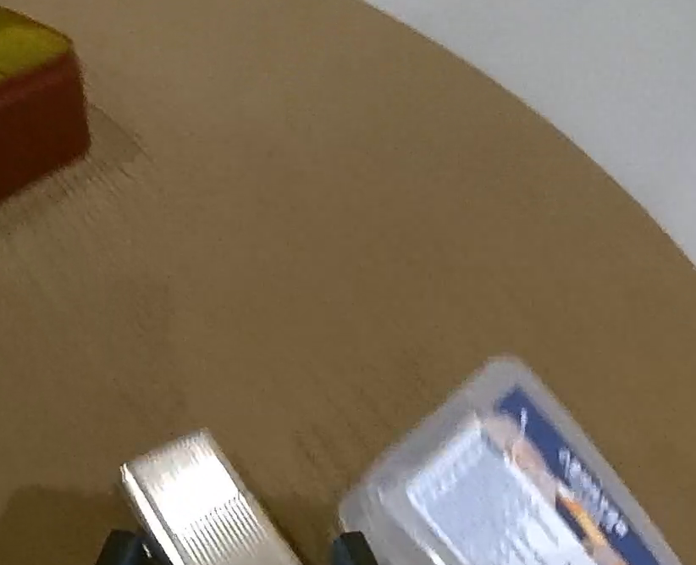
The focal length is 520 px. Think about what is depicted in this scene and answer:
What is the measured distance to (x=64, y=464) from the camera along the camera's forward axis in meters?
0.123

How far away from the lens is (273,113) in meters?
0.242

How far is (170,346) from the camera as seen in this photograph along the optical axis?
0.153 meters

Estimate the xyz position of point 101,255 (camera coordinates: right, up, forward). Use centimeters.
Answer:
(-8.5, 1.2, 16.9)

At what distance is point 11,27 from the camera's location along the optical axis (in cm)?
18.5

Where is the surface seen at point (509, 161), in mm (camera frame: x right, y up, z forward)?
(86, 66, 262)

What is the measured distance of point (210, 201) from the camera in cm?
19.6

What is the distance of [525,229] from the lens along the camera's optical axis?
22.9cm

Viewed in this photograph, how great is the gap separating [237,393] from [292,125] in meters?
0.140

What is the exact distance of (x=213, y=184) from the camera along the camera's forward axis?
202 millimetres

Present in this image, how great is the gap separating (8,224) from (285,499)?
0.146 meters

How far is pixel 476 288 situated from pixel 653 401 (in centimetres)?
9.1

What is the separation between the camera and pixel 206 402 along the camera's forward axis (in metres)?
0.144

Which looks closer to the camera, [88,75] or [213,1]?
[88,75]

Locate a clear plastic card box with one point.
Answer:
(524, 514)

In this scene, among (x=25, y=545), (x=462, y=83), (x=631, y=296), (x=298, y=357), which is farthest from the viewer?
(x=462, y=83)

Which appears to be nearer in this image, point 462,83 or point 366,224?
point 366,224

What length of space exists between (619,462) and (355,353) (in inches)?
4.23
